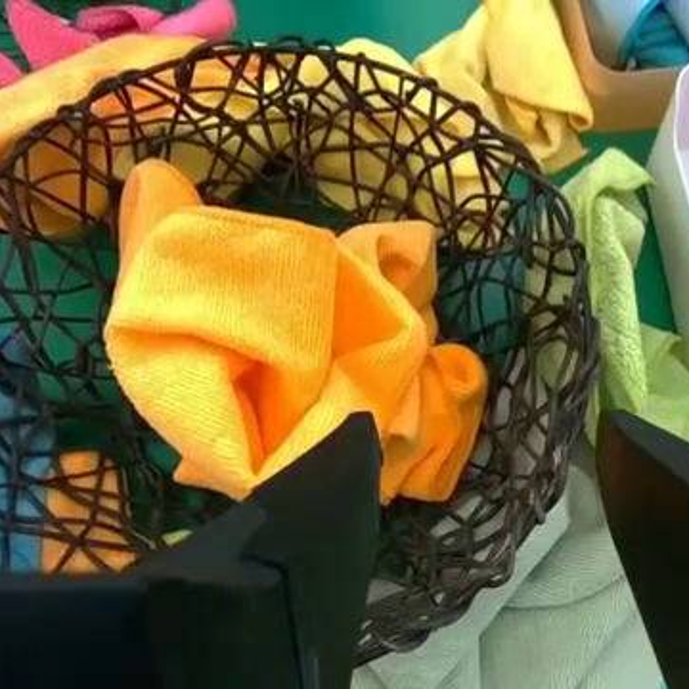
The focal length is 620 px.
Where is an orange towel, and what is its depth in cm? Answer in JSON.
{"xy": [270, 333], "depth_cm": 24.8}
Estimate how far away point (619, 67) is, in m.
0.438
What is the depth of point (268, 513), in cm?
6.9
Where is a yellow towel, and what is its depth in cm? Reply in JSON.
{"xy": [500, 60], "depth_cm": 40.7}
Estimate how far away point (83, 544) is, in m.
0.294
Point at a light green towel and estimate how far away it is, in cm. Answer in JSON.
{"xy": [603, 184], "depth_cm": 32.3}
